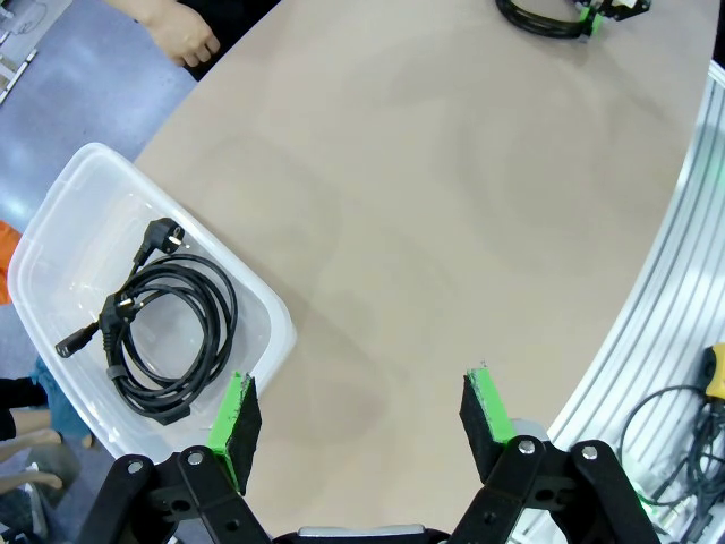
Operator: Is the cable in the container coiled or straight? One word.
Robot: Coiled
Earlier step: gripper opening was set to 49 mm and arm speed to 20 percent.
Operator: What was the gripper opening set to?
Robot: 49 mm
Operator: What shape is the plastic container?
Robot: Rectangular with rounded corners
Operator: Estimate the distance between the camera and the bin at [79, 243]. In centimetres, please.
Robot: 43.3 centimetres
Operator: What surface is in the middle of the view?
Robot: It is a plain beige tabletop.
